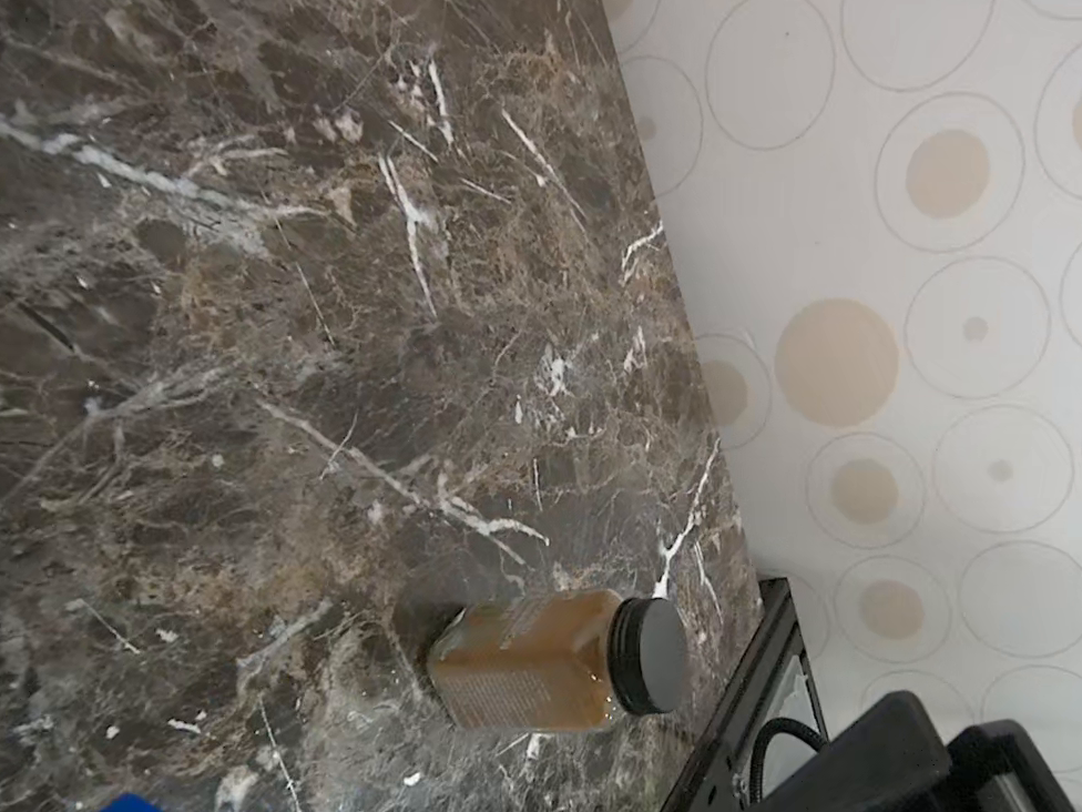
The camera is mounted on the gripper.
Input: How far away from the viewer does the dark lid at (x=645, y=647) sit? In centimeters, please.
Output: Approximately 28.0 centimeters.
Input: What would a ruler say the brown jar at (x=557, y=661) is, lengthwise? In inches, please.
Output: Approximately 4.3 inches.
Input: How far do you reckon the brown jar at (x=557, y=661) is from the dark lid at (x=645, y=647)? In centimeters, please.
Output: Approximately 3.6 centimeters.
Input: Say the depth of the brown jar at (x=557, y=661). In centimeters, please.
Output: Approximately 28.9 centimeters.
